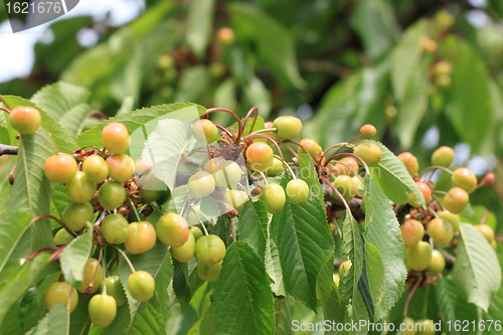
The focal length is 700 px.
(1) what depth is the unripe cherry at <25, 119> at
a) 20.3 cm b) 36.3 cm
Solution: b
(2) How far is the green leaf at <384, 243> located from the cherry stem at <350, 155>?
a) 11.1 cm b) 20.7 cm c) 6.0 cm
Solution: c
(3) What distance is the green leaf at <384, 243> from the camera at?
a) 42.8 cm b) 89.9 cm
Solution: a
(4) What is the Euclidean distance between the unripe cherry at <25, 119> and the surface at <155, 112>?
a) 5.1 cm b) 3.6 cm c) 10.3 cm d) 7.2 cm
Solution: d
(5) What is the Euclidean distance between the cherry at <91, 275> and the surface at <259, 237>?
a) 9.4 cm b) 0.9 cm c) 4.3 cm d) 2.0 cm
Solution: a
